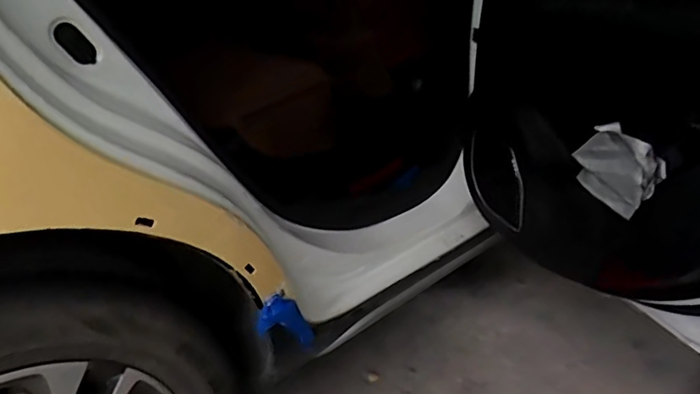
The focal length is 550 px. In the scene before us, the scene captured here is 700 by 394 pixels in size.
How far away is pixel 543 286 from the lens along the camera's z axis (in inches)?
54.41

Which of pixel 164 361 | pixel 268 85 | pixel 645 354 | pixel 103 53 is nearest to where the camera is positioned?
pixel 103 53

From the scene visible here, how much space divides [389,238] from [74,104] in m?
0.60

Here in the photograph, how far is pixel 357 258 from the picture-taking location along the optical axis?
0.96 m

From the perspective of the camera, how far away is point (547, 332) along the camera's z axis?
1.31 m

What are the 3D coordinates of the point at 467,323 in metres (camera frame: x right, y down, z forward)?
(0.283, 0.304, 1.331)

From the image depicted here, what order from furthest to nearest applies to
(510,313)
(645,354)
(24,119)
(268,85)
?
(510,313)
(645,354)
(268,85)
(24,119)

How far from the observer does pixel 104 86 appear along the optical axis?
63.5 cm

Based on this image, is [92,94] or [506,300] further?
[506,300]

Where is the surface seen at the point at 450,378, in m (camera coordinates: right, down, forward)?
(0.215, 0.389, 1.189)

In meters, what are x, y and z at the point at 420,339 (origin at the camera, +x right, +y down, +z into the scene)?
(0.163, 0.329, 1.281)

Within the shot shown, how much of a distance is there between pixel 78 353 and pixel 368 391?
72.7cm

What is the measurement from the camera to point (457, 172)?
1.01 metres

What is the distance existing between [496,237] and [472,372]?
38.8 centimetres

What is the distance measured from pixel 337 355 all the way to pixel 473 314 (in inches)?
13.82

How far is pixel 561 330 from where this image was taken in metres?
1.31

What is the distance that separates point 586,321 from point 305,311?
2.528 feet

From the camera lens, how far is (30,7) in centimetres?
57.2

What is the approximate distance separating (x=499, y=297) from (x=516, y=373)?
0.22 meters

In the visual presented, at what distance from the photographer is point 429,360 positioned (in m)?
1.24

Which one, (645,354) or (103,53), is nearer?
(103,53)

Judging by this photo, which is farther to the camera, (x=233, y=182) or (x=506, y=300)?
(x=506, y=300)

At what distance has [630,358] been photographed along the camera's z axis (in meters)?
1.23
